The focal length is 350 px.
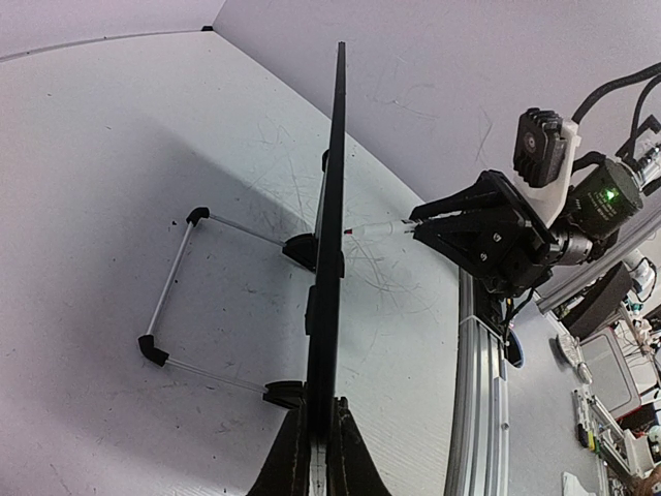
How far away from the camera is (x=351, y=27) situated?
0.62 metres

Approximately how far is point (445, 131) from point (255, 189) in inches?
17.48

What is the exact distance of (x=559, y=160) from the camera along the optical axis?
20.3 centimetres

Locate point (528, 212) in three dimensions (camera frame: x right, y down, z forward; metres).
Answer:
(0.162, -0.023, 0.244)

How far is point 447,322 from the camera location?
482 mm

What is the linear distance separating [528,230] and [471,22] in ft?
1.72

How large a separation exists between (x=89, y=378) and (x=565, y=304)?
94.7cm

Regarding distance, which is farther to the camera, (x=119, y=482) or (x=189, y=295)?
(x=189, y=295)

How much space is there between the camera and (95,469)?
0.498 ft

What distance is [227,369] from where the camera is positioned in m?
0.25

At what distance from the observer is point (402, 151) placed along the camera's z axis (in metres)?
0.70

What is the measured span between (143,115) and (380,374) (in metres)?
0.40

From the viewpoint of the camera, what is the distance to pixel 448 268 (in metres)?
0.59

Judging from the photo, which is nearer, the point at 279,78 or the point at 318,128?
the point at 318,128

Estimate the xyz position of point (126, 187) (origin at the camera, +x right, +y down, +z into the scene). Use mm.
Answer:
(-185, -51, 297)

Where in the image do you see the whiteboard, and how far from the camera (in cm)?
(328, 258), 8.6 cm

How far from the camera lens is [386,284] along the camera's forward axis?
0.45m
